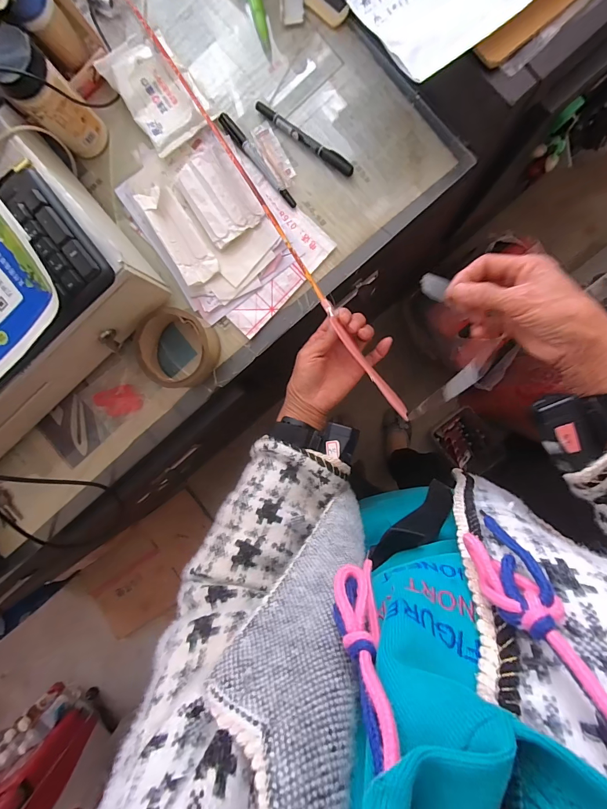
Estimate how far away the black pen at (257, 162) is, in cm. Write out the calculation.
Opposite edges: (219, 115), (296, 206)
Physical span across the line of sight: about 14.1 cm
Span in the image = sqrt((296 - 219)^2 + (206 - 115)^2) = 119 px
Focal length: about 350 px
Depth = focal length * physical span / span in the image = 350 * 14.1 / 119 = 41.5 cm
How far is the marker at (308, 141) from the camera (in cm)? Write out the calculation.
Opposite edges: (255, 107), (353, 172)
Physical span across the line of sight: about 13.7 cm
Span in the image = sqrt((353 - 255)^2 + (172 - 107)^2) = 118 px
Depth = focal length * physical span / span in the image = 350 * 13.7 / 118 = 40.6 cm
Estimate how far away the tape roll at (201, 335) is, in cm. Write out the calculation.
Opposite edges: (135, 346), (220, 346)
Physical span across the line of sight: about 10.3 cm
Span in the image = 220 - 135 = 85 px
Depth = focal length * physical span / span in the image = 350 * 10.3 / 85 = 42.4 cm
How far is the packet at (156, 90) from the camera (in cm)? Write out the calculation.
Opposite edges: (119, 45), (187, 141)
Physical span across the line of sight: about 13.9 cm
Span in the image = sqrt((187 - 119)^2 + (141 - 45)^2) = 118 px
Depth = focal length * physical span / span in the image = 350 * 13.9 / 118 = 41.2 cm
